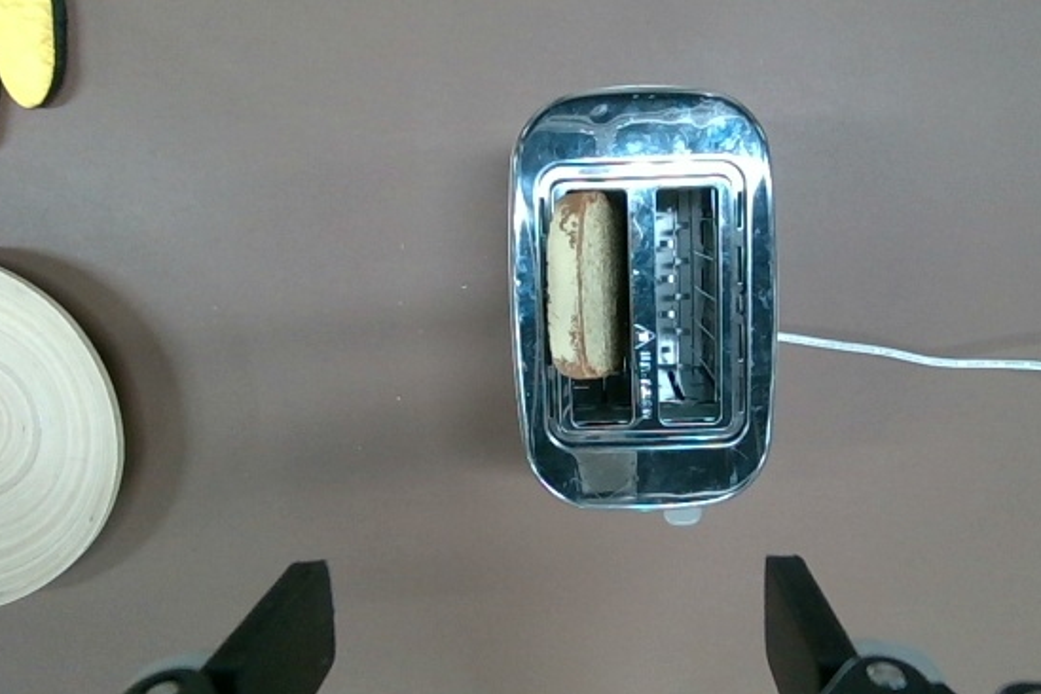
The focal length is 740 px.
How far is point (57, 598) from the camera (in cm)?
64.3
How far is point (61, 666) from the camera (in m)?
0.65
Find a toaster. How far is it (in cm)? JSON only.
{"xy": [639, 465], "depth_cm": 43.3}
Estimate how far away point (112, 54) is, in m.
0.58
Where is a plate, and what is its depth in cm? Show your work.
Location: (40, 435)
Endpoints: (54, 302), (54, 579)
Apparent size = 579 - 302 = 277 px
Actual size ≈ 23.3 cm
Depth = focal length · actual size / apparent size = 740 · 23.3 / 277 = 62.2 cm
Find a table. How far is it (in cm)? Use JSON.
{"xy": [971, 473], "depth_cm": 61.9}
